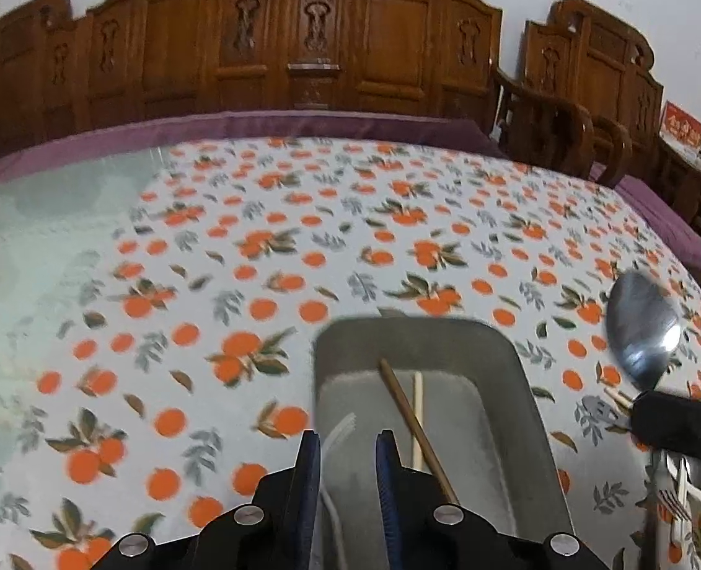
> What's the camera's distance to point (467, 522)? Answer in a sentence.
It's about 6.9 cm away.
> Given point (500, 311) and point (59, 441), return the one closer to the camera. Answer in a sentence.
The nearer one is point (59, 441).
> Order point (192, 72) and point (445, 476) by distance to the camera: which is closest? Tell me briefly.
Point (445, 476), by the look of it.
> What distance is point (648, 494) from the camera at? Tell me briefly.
Roughly 19.0 cm from the viewpoint.
